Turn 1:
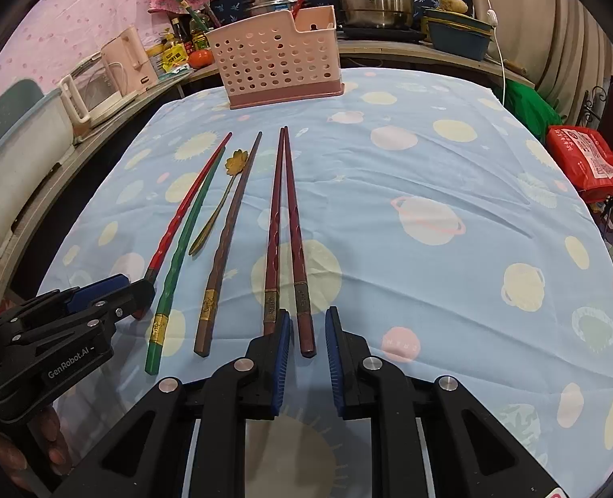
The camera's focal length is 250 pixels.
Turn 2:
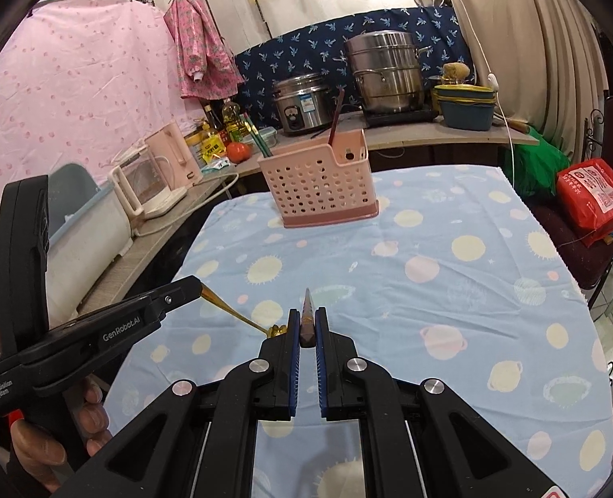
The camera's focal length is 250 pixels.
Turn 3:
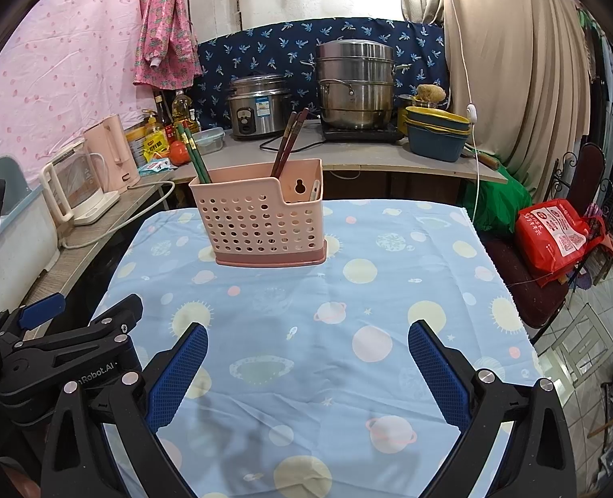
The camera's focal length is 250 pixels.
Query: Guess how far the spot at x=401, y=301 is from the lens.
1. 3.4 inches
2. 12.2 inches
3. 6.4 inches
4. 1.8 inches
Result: 2
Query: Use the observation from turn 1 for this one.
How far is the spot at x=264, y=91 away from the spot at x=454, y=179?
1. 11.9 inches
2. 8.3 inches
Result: 1
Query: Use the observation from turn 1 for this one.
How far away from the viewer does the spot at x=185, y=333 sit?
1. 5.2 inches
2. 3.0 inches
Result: 1
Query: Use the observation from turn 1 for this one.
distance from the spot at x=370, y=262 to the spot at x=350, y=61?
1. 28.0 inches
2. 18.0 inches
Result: 1
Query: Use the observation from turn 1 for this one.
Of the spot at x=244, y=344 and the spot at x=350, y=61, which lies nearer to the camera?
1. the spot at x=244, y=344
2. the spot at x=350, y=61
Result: 1
